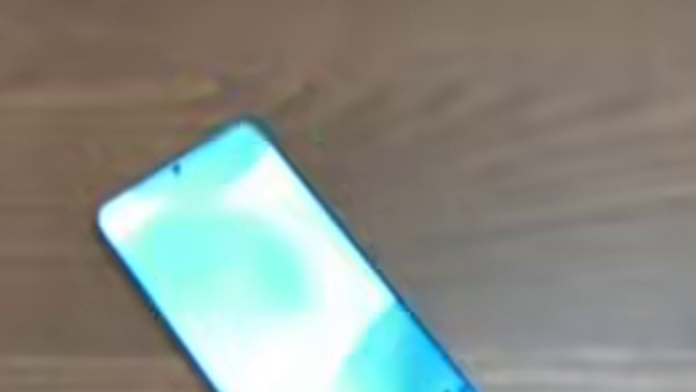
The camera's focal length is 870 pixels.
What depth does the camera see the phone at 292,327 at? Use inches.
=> 12.7
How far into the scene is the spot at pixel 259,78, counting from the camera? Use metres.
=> 0.380
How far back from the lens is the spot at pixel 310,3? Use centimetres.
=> 39.5
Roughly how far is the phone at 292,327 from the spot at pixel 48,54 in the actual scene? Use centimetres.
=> 16.0
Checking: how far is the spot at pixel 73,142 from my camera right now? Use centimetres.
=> 37.3
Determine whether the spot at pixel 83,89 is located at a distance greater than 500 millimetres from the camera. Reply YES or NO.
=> NO.
